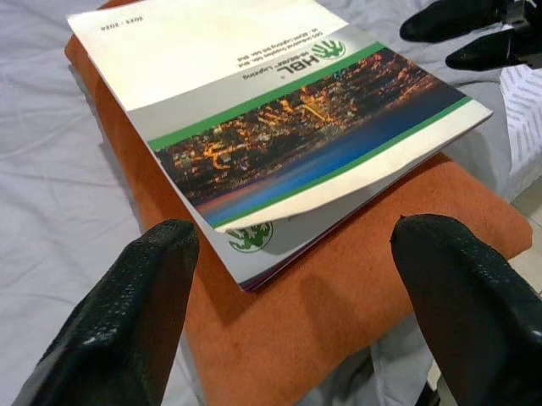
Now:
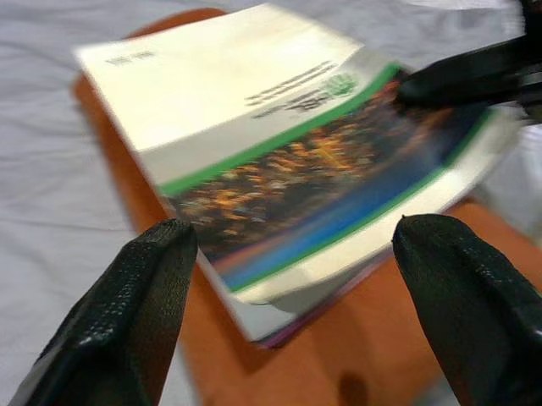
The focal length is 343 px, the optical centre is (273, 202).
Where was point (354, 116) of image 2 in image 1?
[341, 76]
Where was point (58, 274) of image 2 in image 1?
[53, 225]
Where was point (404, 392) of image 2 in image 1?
[371, 324]
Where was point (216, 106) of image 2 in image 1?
[209, 63]
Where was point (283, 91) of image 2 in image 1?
[272, 53]
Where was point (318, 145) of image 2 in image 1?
[304, 101]
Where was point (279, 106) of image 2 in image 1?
[268, 68]
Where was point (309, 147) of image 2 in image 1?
[296, 103]
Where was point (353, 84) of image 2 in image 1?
[339, 49]
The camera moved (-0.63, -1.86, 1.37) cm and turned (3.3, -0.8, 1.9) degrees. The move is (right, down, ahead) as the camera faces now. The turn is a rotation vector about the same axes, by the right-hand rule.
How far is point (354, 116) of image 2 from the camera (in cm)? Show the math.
Match in image 1: (341, 76)
Lens distortion: small
With the camera's turn undone = (341, 76) rotated by (-3.3, 0.8, -1.9) degrees = (341, 95)
Parallax in y = 95 - 116 = -21 px
Pixels from centre = 95 - 202 = -107 px
Depth = (focal length * move down - pixels from centre * move ahead) / parallax = (343 * (-1.86) - (-107) * 1.37) / (-21) = (-637.98 - (-146.59)) / (-21) = -491.39 / (-21) = 23.4 cm
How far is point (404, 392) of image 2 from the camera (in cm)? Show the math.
Match in image 1: (371, 324)
Lens distortion: small
With the camera's turn undone = (371, 324) rotated by (-3.3, 0.8, -1.9) degrees = (383, 344)
Parallax in y = 344 - 392 = -48 px
Pixels from centre = 344 - 202 = 142 px
Depth = (focal length * move down - pixels from centre * move ahead) / parallax = (343 * (-1.86) - 142 * 1.37) / (-48) = (-637.98 - 194.54) / (-48) = -832.52 / (-48) = 17.3 cm
